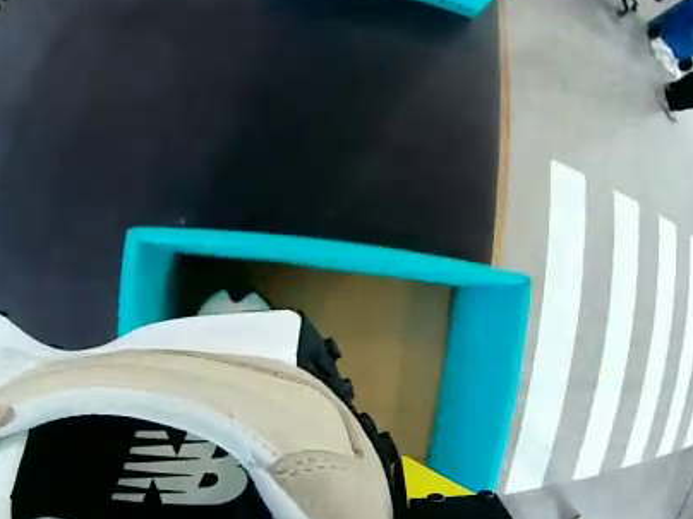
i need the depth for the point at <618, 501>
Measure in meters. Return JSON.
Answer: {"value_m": 1.33}
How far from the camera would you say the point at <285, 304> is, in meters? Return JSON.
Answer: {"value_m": 0.36}
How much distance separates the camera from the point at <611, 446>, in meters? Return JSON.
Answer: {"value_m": 1.32}
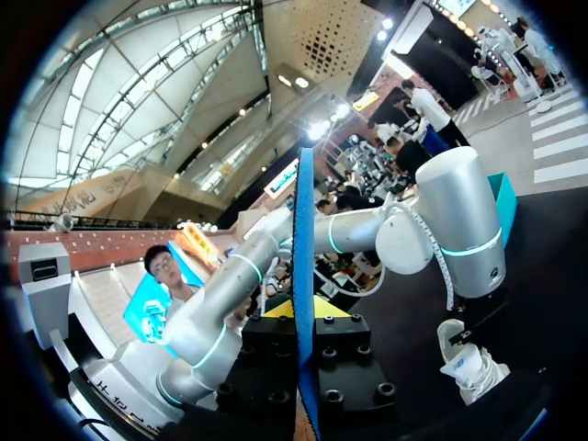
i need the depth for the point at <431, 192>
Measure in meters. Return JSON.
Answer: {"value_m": 0.18}
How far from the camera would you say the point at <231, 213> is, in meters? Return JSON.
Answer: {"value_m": 7.25}
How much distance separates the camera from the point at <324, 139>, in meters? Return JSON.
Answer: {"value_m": 6.12}
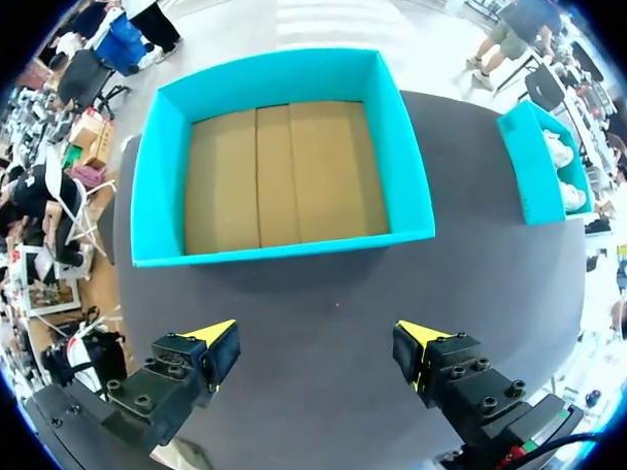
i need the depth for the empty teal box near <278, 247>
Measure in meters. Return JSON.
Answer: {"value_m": 0.21}
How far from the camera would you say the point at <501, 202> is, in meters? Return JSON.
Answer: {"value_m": 0.36}
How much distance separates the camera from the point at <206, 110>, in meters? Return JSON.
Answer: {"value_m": 0.34}
